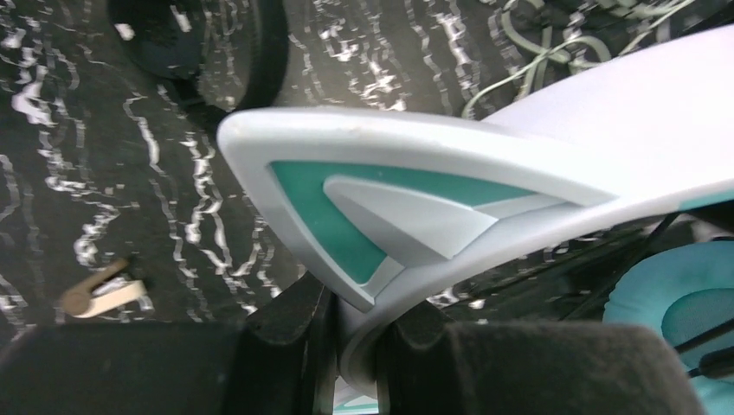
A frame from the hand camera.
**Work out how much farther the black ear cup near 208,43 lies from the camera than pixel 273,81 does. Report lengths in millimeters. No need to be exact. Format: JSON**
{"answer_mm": 83}

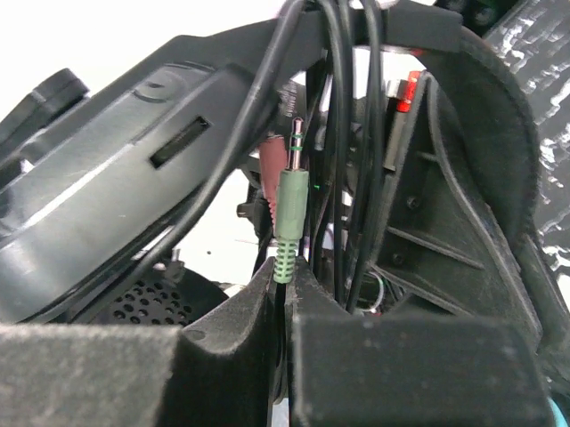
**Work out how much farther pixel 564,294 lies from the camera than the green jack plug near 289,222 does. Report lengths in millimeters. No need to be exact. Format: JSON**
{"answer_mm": 286}

